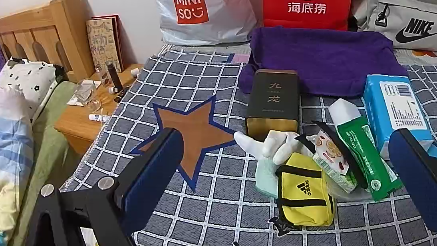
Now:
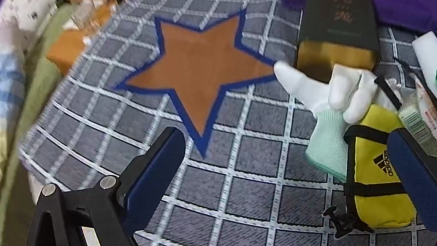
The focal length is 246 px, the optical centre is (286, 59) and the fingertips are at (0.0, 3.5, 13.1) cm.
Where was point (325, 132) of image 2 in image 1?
[264, 171]
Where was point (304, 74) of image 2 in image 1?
[252, 138]
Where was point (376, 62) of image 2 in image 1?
[299, 126]
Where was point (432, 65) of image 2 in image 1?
[341, 121]
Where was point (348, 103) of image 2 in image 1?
[275, 153]
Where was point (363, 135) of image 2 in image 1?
[287, 171]
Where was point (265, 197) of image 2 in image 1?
[232, 212]
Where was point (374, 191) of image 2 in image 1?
[297, 204]
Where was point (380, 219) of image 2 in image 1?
[301, 220]
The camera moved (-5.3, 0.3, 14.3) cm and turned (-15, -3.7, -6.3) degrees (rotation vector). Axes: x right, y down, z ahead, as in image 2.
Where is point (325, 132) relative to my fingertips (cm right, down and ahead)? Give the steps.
In image 1: (264, 171)
Lens distortion: too large to triangulate
Depth by eye ≈ 18.7 cm
Right of the camera ≈ 3.1 cm
Down from the camera ≈ 5.7 cm
From the fingertips = (right, down, depth) − fingertips = (3.1, 5.7, 18.7) − (0.0, 3.5, 13.1) = (3.1, 2.2, 5.6) cm
Between the fingers? no
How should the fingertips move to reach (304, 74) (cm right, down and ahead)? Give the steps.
In image 1: (252, 138)
Lens distortion: too large to triangulate
Depth by eye ≈ 25.7 cm
Right of the camera = (x − centre x) × depth / focal length = (304 − 286) × 25.7 / 246 = 1.9 cm
Down from the camera = (y − centre y) × depth / focal length = (74 − 59) × 25.7 / 246 = 1.6 cm
From the fingertips = (right, down, depth) − fingertips = (1.9, 1.6, 25.7) − (0.0, 3.5, 13.1) = (1.9, -1.9, 12.6) cm
Between the fingers? no
